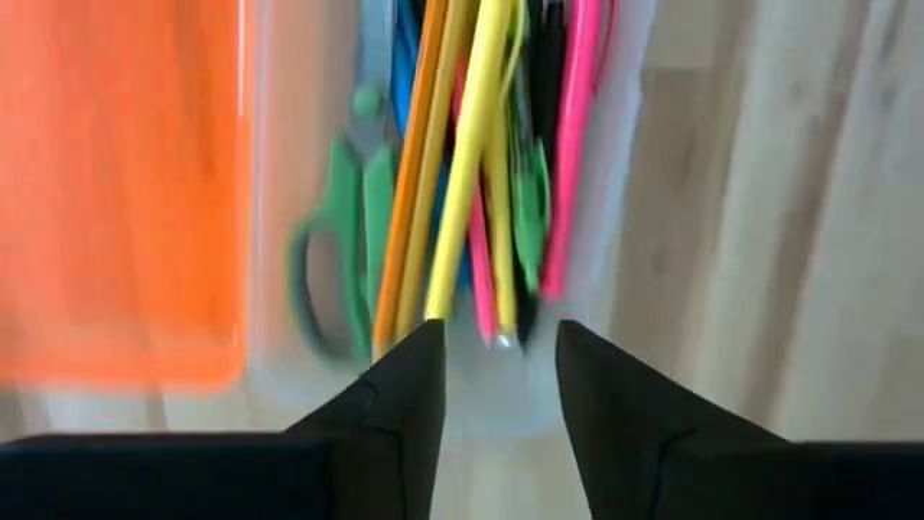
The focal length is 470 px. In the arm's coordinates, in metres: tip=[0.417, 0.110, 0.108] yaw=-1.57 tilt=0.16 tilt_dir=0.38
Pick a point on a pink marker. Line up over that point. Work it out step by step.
Pink marker: pixel (582, 98)
Going straight down, the gripper lands at: (502, 270)
Offset right in the image ≈ 0.029 m
Offset up in the image ≈ 0.067 m
Image right, in the arm's axes = (cos(yaw), sin(yaw)) = (cos(-1.57), sin(-1.57)) = (0.001, -1.000)
Image up, in the arm's axes = (-sin(yaw), cos(yaw)) = (1.000, 0.001)
Move = offset right * image right + offset up * image up = 0.029 * (0.001, -1.000) + 0.067 * (1.000, 0.001) = (0.067, -0.029) m
Goal = tip + move = (0.417, 0.110) + (0.067, -0.029) = (0.484, 0.081) m
Distance to move = sqrt(0.067^2 + (-0.029)^2) = 0.073 m
Lined up to begin with (within 0.02 m)? 0.073 >= 0.02, so no
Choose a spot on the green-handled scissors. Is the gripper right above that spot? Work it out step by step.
Green-handled scissors: pixel (361, 182)
Going straight down, the gripper lands at: (502, 270)
Offset right in the image ≈ -0.055 m
Offset up in the image ≈ 0.035 m
Image right, in the arm's axes = (cos(yaw), sin(yaw)) = (cos(-1.57), sin(-1.57)) = (0.001, -1.000)
Image up, in the arm's axes = (-sin(yaw), cos(yaw)) = (1.000, 0.001)
Move = offset right * image right + offset up * image up = -0.055 * (0.001, -1.000) + 0.035 * (1.000, 0.001) = (0.035, 0.055) m
Goal = tip + move = (0.417, 0.110) + (0.035, 0.055) = (0.452, 0.165) m
Distance to move = sqrt(0.035^2 + 0.055^2) = 0.065 m
Lined up (within 0.02 m)? 0.065 >= 0.02, so no
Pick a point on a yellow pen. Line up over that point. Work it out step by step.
Yellow pen: pixel (435, 145)
Going straight down, the gripper lands at: (502, 270)
Offset right in the image ≈ -0.026 m
Offset up in the image ≈ 0.049 m
Image right, in the arm's axes = (cos(yaw), sin(yaw)) = (cos(-1.57), sin(-1.57)) = (0.001, -1.000)
Image up, in the arm's axes = (-sin(yaw), cos(yaw)) = (1.000, 0.001)
Move = offset right * image right + offset up * image up = -0.026 * (0.001, -1.000) + 0.049 * (1.000, 0.001) = (0.049, 0.026) m
Goal = tip + move = (0.417, 0.110) + (0.049, 0.026) = (0.466, 0.136) m
Distance to move = sqrt(0.049^2 + 0.026^2) = 0.055 m
Lined up to begin with (within 0.02 m)? 0.055 >= 0.02, so no
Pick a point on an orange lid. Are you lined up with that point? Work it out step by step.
Orange lid: pixel (126, 88)
Going straight down, the gripper lands at: (502, 270)
Offset right in the image ≈ -0.150 m
Offset up in the image ≈ 0.072 m
Image right, in the arm's axes = (cos(yaw), sin(yaw)) = (cos(-1.57), sin(-1.57)) = (0.001, -1.000)
Image up, in the arm's axes = (-sin(yaw), cos(yaw)) = (1.000, 0.001)
Move = offset right * image right + offset up * image up = -0.150 * (0.001, -1.000) + 0.072 * (1.000, 0.001) = (0.072, 0.150) m
Goal = tip + move = (0.417, 0.110) + (0.072, 0.150) = (0.489, 0.260) m
Distance to move = sqrt(0.072^2 + 0.150^2) = 0.166 m
Lined up (within 0.02 m)? 0.166 >= 0.02, so no
